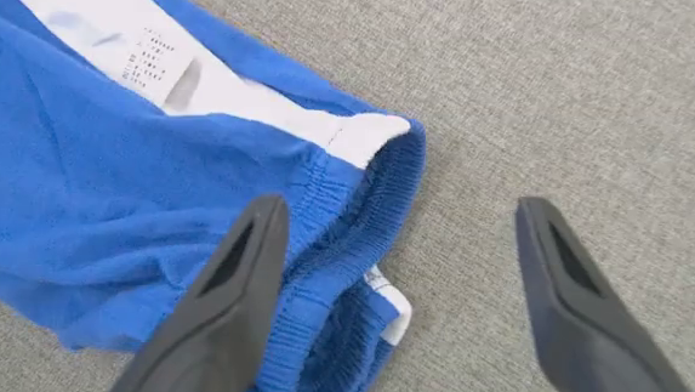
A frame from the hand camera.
point (394, 172) depth (from camera):
9 inches
point (153, 276) depth (from camera):
8 inches
point (303, 254) depth (from camera):
8 inches
